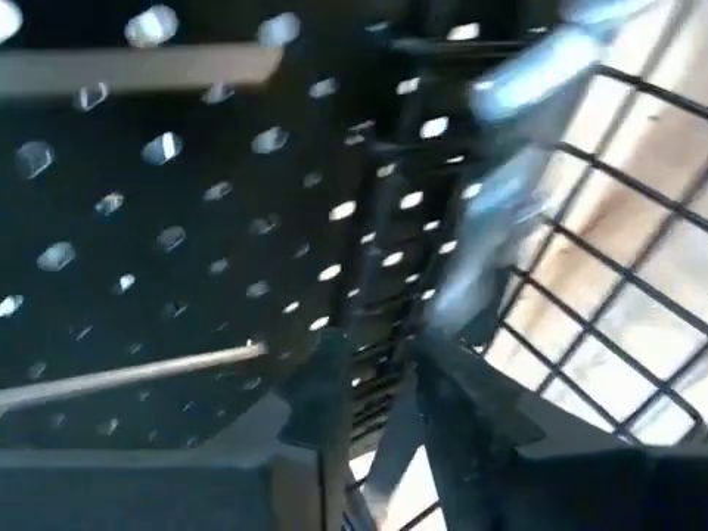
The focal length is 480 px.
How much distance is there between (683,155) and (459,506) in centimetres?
14.6

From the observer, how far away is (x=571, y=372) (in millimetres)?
218

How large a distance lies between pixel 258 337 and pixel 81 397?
0.174ft

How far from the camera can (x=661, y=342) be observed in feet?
0.593

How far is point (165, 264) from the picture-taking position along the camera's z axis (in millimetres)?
118

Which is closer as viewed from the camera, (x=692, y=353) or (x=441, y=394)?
(x=441, y=394)

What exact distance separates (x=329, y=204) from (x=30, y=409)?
97mm

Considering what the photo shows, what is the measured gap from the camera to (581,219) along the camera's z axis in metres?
0.197

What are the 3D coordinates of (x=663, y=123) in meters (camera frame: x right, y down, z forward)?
(0.104, -0.048, 0.164)

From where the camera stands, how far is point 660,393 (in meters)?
0.185

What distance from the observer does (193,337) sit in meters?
0.138

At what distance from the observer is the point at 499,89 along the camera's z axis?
5.33 inches

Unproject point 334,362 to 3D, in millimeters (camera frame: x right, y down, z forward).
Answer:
(-4, 17, 84)

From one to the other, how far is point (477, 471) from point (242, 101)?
8.4cm

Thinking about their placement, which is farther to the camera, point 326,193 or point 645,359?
point 645,359

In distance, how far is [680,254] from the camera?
0.553ft

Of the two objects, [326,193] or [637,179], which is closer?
[326,193]

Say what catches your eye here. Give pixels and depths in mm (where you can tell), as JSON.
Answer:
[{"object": "blurred silver bar", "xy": [505, 176]}, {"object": "board", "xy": [123, 221], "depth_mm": 105}]
